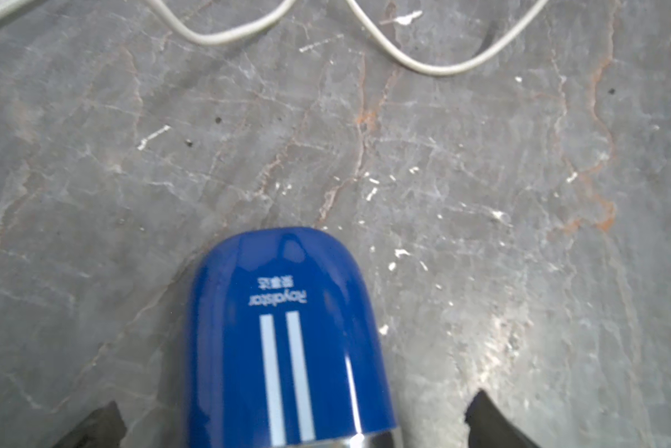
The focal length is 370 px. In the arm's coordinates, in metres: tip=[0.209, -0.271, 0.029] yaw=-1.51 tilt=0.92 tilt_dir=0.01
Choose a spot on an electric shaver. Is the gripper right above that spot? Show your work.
Electric shaver: pixel (289, 366)
Where the gripper would land: (290, 424)
Gap right in the image ~ 0.000 m
Gap up in the image ~ 0.012 m
Image right, in the arm's axes = (cos(yaw), sin(yaw)) = (cos(-1.51), sin(-1.51)) = (0.061, -0.998)
Image up, in the arm's axes = (-sin(yaw), cos(yaw)) = (0.998, 0.061)
Move = gap right * image right + gap up * image up = 0.000 * (0.061, -0.998) + 0.012 * (0.998, 0.061) = (0.012, 0.001) m
Goal = tip + move = (0.209, -0.271) + (0.012, 0.001) = (0.221, -0.270) m
Distance to move = sqrt(0.012**2 + 0.001**2) = 0.012 m
Lined up (within 0.02 m)? 0.012 < 0.02, so yes
